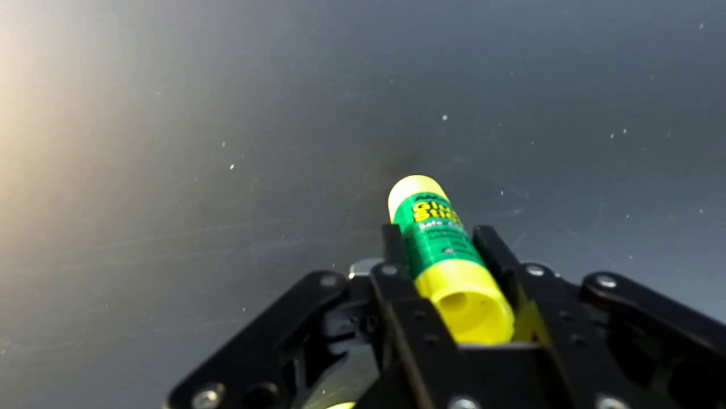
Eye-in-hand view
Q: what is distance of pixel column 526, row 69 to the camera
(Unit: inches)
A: Depth: 8.9in.
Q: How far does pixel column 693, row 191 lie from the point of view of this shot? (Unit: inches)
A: 10.3in from the camera.
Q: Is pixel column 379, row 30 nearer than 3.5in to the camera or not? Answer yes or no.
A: No.
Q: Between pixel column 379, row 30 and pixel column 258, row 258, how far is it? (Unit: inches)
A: Straight line: 5.8in.
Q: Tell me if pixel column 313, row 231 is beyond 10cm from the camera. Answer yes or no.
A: Yes.
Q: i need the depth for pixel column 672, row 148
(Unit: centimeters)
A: Depth: 25.0cm.
